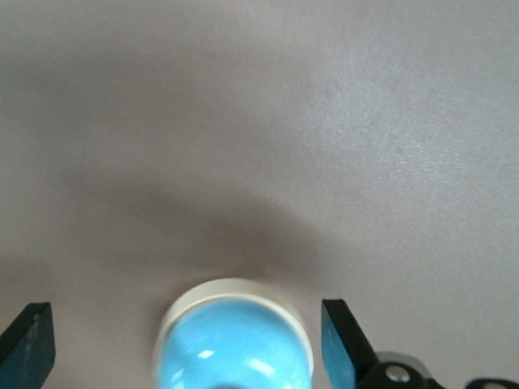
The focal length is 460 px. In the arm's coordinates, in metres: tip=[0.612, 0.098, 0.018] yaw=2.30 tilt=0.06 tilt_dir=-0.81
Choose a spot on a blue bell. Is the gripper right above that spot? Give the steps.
Blue bell: at (235, 353)
Going straight down, the gripper lands at: (191, 289)
Offset right in the picture ≈ 0.018 m
Offset up in the picture ≈ -0.010 m
Picture right, in the arm's axes = (cos(yaw), sin(yaw)) = (cos(2.30), sin(2.30)) = (-0.666, 0.746)
Picture up, in the arm's axes = (-sin(yaw), cos(yaw)) = (-0.746, -0.666)
Move = offset right × picture right + offset up × picture up = 0.018 × (-0.666, 0.746) + (-0.010) × (-0.746, -0.666) = (-0.005, 0.020) m
Goal = tip + move = (0.612, 0.098) + (-0.005, 0.020) = (0.607, 0.118) m
Length of the move = √((-0.005)² + 0.020²) = 0.021 m
Lined up (within 0.02 m)? 0.021 ≥ 0.02, so no
